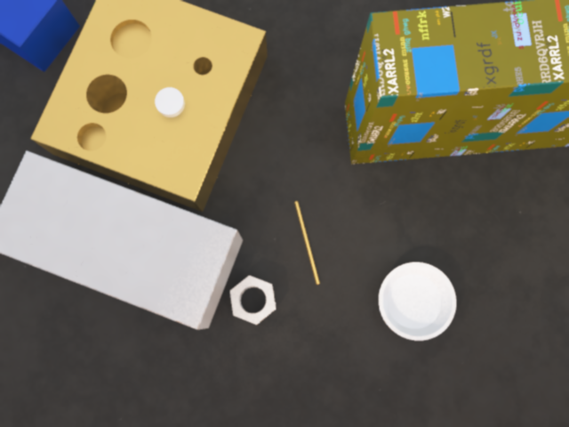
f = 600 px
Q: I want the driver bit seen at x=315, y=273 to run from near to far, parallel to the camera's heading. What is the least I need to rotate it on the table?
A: approx. 14°
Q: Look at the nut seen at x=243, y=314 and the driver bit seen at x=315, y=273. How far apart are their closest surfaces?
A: approx. 1.3 inches
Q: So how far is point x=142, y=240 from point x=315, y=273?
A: approx. 5.4 inches
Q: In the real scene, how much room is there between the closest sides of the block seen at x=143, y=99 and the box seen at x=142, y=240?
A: approx. 0.4 inches
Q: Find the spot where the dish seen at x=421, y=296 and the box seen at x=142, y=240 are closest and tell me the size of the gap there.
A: approx. 4.4 inches
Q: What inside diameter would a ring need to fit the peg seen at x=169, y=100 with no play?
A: approx. 0.8 inches
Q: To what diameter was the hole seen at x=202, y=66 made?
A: approx. 0.6 inches
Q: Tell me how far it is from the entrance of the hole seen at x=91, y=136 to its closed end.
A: approx. 0.4 inches
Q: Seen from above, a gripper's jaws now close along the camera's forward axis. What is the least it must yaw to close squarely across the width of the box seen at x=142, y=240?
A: approx. 21°
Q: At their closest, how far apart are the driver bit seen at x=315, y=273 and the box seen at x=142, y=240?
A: approx. 1.9 inches
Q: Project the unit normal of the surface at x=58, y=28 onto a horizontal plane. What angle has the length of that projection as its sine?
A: approx. 90°
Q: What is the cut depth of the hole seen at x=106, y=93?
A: approx. 1.6 inches
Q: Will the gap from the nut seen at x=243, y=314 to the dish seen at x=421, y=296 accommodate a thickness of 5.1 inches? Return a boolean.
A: false
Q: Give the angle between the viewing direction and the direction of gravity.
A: approx. 10°
